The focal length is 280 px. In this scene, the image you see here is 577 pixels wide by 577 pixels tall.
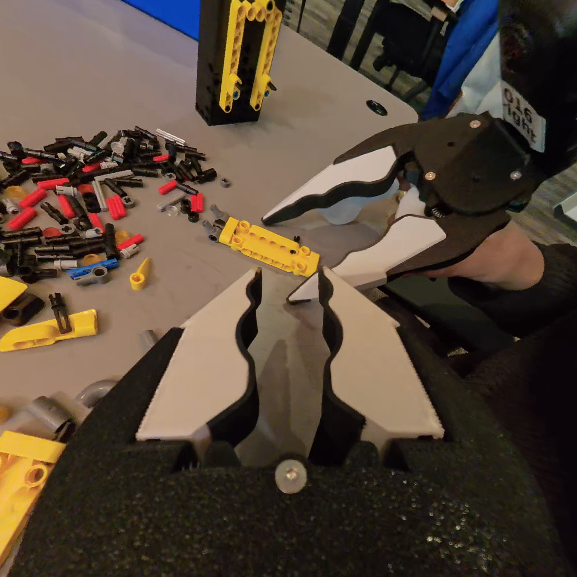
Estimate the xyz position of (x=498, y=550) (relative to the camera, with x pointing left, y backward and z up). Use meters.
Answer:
(-0.033, -0.041, -0.041)

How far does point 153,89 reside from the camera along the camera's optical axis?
26.1cm

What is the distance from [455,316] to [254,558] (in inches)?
15.50

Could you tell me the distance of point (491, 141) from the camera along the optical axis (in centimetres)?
16.8

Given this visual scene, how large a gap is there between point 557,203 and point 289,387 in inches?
132.90

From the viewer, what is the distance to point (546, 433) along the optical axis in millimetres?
162

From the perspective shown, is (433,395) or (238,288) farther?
(238,288)

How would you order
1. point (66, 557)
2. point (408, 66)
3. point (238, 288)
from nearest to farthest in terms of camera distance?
point (66, 557), point (238, 288), point (408, 66)

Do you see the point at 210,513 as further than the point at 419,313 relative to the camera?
No

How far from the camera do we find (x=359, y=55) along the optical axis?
6.923 feet

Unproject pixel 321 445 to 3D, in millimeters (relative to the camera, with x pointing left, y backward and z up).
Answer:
(-19, -158, -91)

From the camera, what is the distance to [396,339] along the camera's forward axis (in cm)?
8.8

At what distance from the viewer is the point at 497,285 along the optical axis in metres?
0.230

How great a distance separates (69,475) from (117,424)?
0.011 metres

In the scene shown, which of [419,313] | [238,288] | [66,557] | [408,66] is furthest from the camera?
[408,66]

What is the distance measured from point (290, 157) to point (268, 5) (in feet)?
0.341

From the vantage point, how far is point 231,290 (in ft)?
0.373

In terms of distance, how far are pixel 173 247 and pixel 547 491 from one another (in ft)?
0.854

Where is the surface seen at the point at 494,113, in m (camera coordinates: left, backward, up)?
(-0.784, -1.079, 0.664)

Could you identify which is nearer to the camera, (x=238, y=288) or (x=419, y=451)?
(x=419, y=451)

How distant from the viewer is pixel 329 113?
0.351 metres

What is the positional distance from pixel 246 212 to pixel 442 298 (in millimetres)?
287

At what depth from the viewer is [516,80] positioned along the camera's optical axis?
5.15 inches
